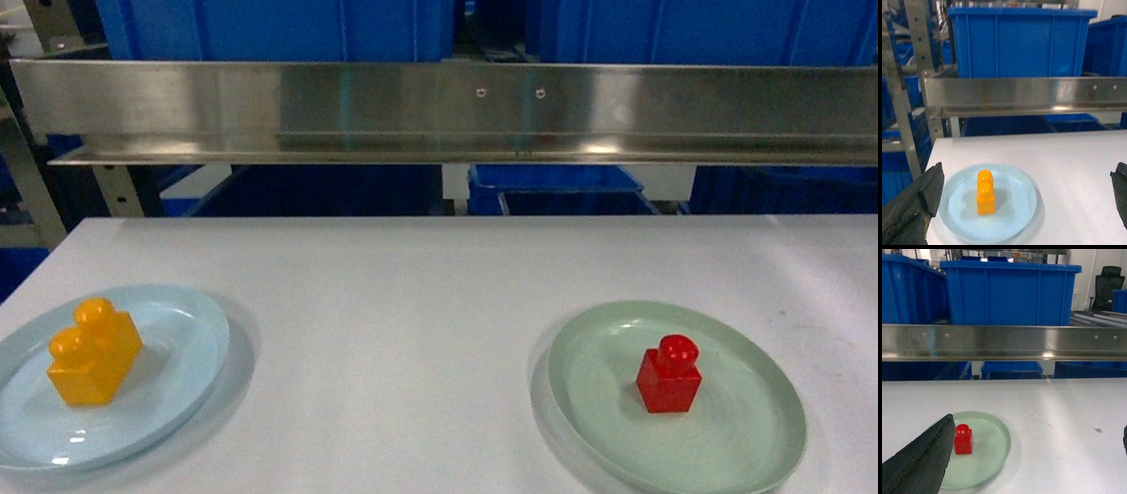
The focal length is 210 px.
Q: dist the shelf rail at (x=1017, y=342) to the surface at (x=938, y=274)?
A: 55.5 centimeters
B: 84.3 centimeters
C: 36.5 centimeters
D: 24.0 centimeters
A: C: 36.5 centimeters
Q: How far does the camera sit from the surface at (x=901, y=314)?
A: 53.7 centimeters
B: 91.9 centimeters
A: A: 53.7 centimeters
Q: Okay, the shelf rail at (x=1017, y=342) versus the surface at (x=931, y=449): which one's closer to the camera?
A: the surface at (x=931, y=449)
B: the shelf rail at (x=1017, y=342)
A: A: the surface at (x=931, y=449)
